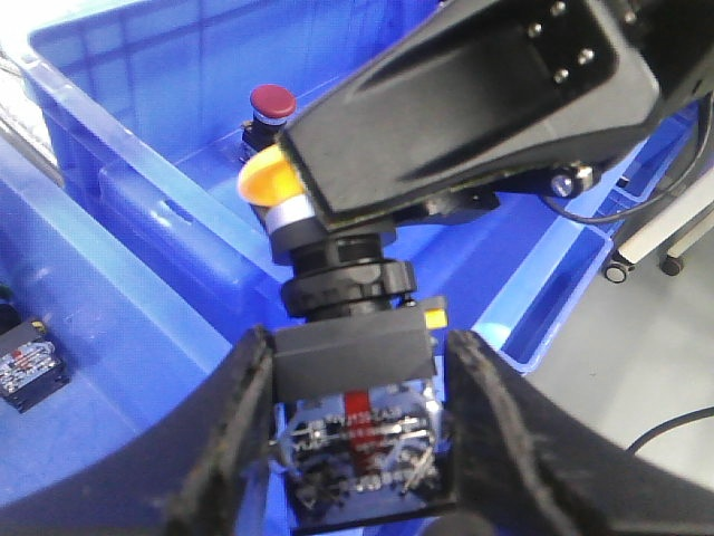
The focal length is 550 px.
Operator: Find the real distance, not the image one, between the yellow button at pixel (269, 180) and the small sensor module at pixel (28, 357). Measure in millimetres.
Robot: 293
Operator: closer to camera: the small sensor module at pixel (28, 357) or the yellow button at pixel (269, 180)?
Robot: yellow button
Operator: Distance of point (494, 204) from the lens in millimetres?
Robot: 183
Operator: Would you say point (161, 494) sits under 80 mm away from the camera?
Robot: Yes
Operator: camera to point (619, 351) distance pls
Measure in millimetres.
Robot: 1466
